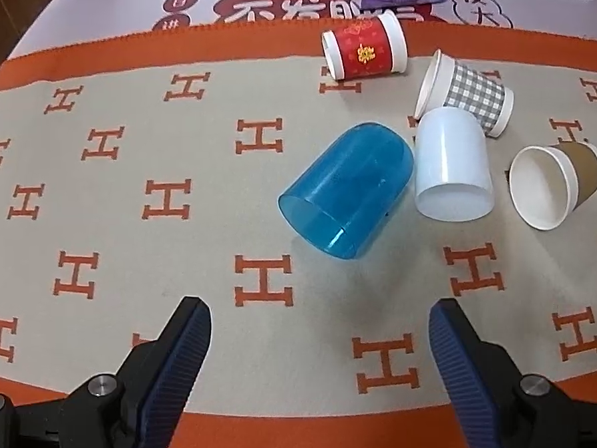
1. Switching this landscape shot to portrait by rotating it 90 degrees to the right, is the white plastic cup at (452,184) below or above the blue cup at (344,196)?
Below.
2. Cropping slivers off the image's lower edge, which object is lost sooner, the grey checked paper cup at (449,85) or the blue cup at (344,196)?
The blue cup.
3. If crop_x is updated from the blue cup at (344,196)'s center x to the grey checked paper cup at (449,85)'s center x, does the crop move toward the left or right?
Right.
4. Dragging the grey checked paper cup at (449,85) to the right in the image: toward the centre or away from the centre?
Away from the centre.
